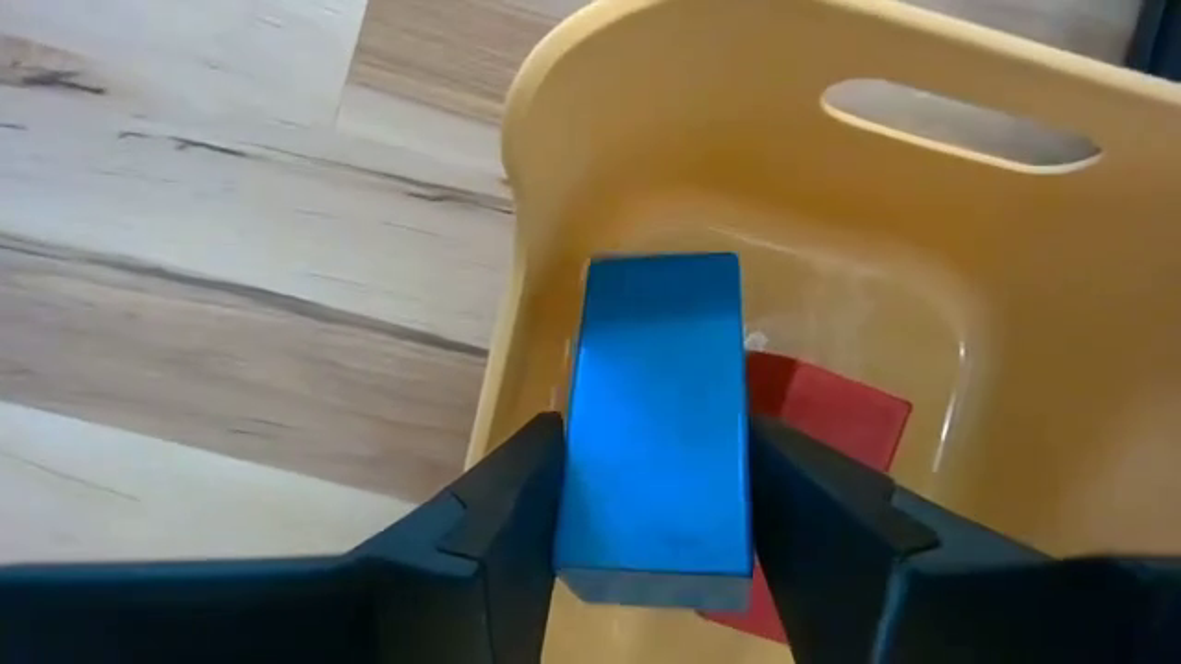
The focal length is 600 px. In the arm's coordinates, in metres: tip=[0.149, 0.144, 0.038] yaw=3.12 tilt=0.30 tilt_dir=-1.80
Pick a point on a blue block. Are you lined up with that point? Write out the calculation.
Blue block: at (656, 434)
Where the gripper would land: (659, 434)
Offset right in the image: about -0.003 m
Offset up in the image: about 0.004 m
Image right, in the arm's axes = (cos(yaw), sin(yaw)) = (cos(3.12), sin(3.12)) = (-1.000, 0.022)
Image up, in the arm's axes = (-sin(yaw), cos(yaw)) = (-0.022, -1.000)
Move = offset right * image right + offset up * image up = -0.003 * (-1.000, 0.022) + 0.004 * (-0.022, -1.000) = (0.003, -0.004) m
Goal = tip + move = (0.149, 0.144) + (0.003, -0.004) = (0.152, 0.140) m
Distance to move = sqrt(0.003^2 + (-0.004)^2) = 0.005 m
Lined up (within 0.02 m)? 0.005 < 0.02, so yes
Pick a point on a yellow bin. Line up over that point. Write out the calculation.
Yellow bin: at (886, 242)
Where the gripper would land: (659, 434)
Offset right in the image: about 0.065 m
Offset up in the image: about 0.039 m
Image right, in the arm's axes = (cos(yaw), sin(yaw)) = (cos(3.12), sin(3.12)) = (-1.000, 0.022)
Image up, in the arm's axes = (-sin(yaw), cos(yaw)) = (-0.022, -1.000)
Move = offset right * image right + offset up * image up = 0.065 * (-1.000, 0.022) + 0.039 * (-0.022, -1.000) = (-0.066, -0.038) m
Goal = tip + move = (0.149, 0.144) + (-0.066, -0.038) = (0.083, 0.106) m
Distance to move = sqrt((-0.066)^2 + (-0.038)^2) = 0.076 m
Already lined up (within 0.02 m)? 0.076 >= 0.02, so no
